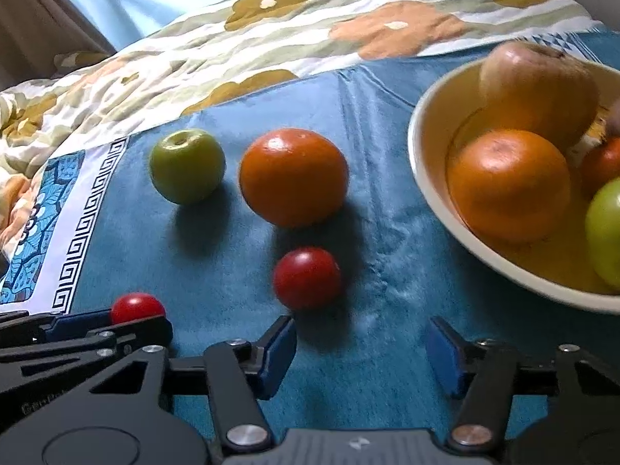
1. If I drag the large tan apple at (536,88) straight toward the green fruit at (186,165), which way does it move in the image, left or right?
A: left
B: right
A
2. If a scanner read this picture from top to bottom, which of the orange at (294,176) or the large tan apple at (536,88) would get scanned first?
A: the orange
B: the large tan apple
B
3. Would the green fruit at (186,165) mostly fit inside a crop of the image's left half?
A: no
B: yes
B
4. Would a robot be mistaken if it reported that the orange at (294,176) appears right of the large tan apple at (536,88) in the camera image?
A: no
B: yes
B
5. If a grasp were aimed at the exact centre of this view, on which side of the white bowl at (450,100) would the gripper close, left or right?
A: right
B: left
B
